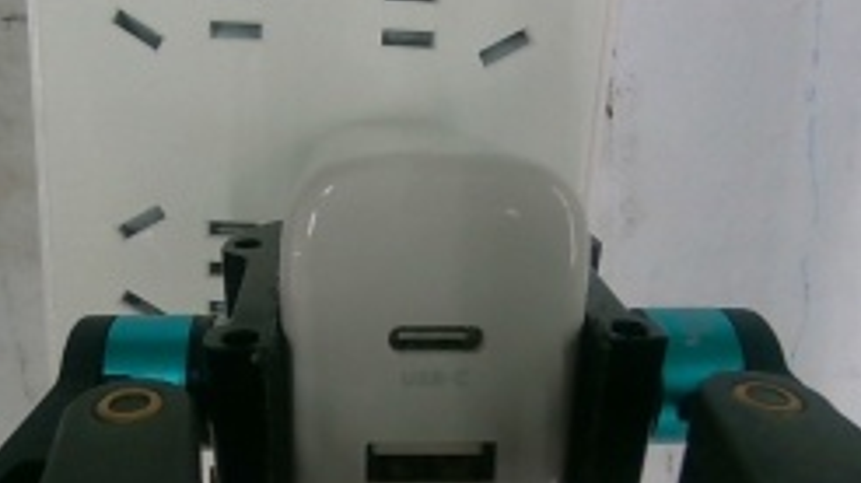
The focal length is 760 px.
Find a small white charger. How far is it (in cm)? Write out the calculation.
Location: (432, 236)
Edge pixels: (295, 376), (572, 376)
Size in the image = 572 − 295 = 277 px
Physical size ≈ 3.0 cm
Distance = focal length × physical size / size in the image = 760 × 3.0 / 277 = 8.2 cm
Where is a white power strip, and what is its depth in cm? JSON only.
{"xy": [246, 26], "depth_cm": 11.1}
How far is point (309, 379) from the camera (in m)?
0.082
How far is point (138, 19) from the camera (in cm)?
11.1
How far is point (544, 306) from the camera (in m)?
0.080
